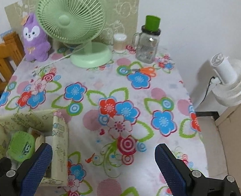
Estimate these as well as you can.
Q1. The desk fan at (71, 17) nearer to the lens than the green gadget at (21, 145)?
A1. no

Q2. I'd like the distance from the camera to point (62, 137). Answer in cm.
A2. Close to 26.7 centimetres.

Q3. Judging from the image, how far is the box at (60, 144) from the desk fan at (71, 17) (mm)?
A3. Approximately 312 millimetres.

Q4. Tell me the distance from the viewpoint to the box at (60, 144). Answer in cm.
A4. The depth is 24.1 centimetres.

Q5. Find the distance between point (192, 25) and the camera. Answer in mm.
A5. It's 532 millimetres away.

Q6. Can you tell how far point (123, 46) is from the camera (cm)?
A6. The camera is 55.0 centimetres from point (123, 46).

